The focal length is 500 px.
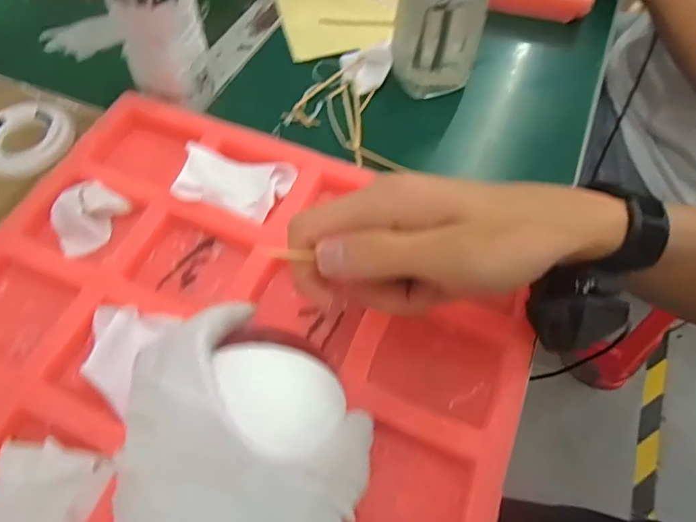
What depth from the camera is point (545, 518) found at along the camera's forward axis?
439 mm

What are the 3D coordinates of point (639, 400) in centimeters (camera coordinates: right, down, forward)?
(60.0, 28.8, 105.1)

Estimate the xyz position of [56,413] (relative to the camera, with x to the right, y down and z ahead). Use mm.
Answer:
(-150, 79, 249)

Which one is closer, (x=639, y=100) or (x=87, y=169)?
(x=87, y=169)

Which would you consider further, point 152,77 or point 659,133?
point 659,133

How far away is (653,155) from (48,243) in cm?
65.0

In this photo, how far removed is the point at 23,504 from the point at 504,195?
10.40 inches

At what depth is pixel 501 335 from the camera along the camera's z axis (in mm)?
287

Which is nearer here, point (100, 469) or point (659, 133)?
point (100, 469)

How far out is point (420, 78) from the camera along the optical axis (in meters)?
0.428

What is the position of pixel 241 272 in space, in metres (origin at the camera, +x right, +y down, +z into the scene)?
(-0.067, 0.007, 0.307)

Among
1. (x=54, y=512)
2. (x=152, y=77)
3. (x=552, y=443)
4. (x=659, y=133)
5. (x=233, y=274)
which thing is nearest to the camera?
(x=54, y=512)

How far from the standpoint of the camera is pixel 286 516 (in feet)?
0.580

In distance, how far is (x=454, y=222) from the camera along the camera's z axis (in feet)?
0.677

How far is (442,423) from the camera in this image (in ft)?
0.833

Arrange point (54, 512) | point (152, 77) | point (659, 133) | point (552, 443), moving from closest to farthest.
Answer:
point (54, 512) < point (152, 77) < point (659, 133) < point (552, 443)

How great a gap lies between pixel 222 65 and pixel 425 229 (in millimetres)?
316

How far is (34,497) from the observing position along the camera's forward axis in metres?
0.229

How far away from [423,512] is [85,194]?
27.4cm

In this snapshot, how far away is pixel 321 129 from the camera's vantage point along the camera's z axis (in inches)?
15.77

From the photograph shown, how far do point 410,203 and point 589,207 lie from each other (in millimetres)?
97

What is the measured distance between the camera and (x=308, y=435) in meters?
0.198

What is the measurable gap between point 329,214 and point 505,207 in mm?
76
